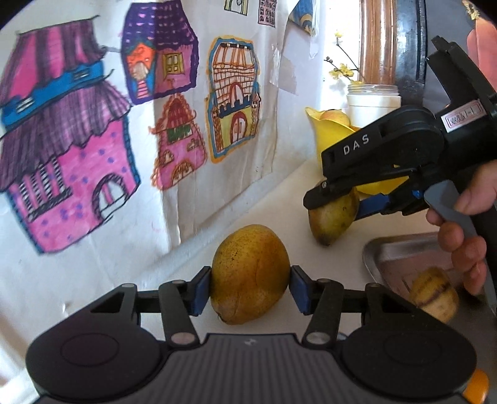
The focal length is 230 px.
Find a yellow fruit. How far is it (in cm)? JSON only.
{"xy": [251, 264], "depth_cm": 12.7}
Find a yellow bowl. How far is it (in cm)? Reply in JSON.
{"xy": [328, 131], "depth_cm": 28.2}
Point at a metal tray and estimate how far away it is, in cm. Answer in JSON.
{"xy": [394, 261], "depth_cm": 19.8}
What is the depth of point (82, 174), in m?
0.091
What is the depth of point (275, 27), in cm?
18.6
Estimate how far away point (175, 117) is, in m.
0.127
